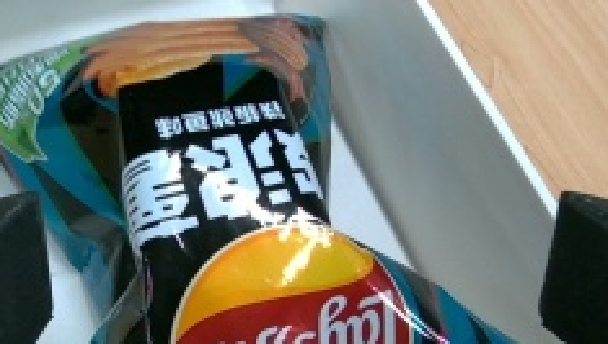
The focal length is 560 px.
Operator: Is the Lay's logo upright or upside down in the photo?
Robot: The Lay's logo is upside down.
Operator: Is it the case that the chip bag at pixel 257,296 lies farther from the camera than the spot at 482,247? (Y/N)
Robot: N
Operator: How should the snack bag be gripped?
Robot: Grip it gently so the bag doesn't burst and the contents aren't crushed.
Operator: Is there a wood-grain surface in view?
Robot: Yes, at the upper right.
